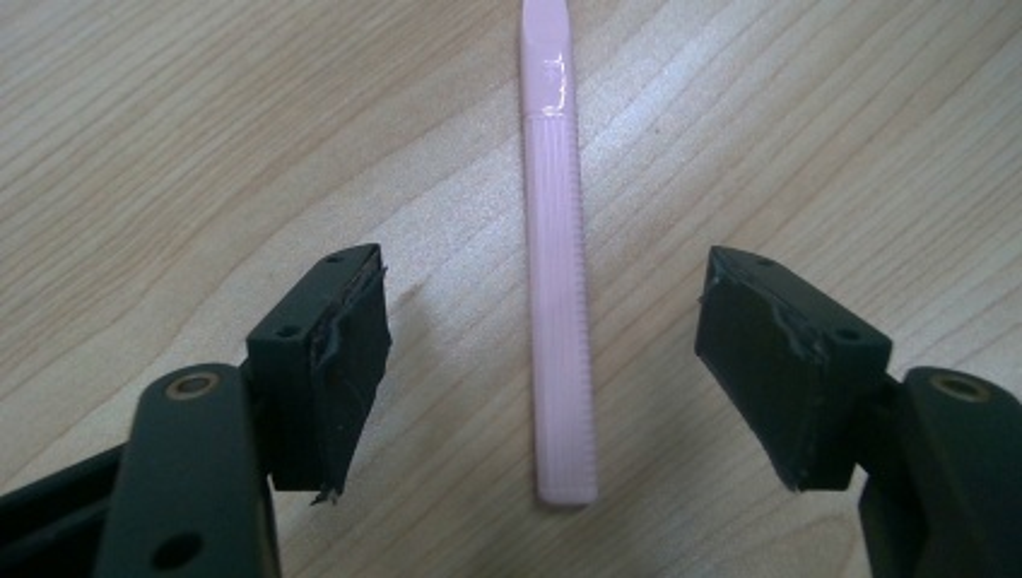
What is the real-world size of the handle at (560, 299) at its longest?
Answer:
Approx. 85 millimeters
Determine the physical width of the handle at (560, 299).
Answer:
Approx. 11 millimeters
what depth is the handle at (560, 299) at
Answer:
Approx. 115 millimeters
